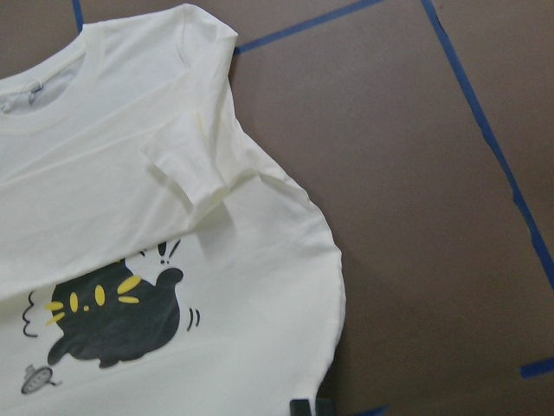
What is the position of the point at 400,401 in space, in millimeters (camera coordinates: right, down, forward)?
(107, 171, 350)

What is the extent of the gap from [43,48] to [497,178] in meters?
0.55

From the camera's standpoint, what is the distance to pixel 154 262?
413 mm

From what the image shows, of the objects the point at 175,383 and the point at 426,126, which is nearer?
the point at 175,383

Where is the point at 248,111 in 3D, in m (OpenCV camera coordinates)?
(-0.032, -0.105, 0.441)

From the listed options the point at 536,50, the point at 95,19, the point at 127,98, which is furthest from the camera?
the point at 95,19

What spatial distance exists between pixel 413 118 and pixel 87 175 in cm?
35.7

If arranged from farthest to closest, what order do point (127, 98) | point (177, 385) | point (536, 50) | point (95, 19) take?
point (95, 19) > point (127, 98) > point (536, 50) > point (177, 385)

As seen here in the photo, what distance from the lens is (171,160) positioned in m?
0.44

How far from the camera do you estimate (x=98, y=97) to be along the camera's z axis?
0.47m

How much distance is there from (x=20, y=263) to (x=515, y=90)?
54.5cm

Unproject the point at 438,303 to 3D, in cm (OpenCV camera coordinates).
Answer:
(14.6, 8.8, 36.4)

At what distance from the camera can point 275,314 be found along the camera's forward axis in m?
0.38

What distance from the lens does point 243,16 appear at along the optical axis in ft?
1.54

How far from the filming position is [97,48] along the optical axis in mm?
488

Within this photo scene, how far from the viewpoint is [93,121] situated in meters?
0.46

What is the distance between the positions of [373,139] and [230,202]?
6.32 inches

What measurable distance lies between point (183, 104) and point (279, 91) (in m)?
0.11

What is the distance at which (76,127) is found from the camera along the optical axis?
1.519 ft

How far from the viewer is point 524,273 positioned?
35.9 centimetres

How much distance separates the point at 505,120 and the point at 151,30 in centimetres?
40.6

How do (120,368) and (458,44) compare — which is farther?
(458,44)

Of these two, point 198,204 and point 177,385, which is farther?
point 198,204
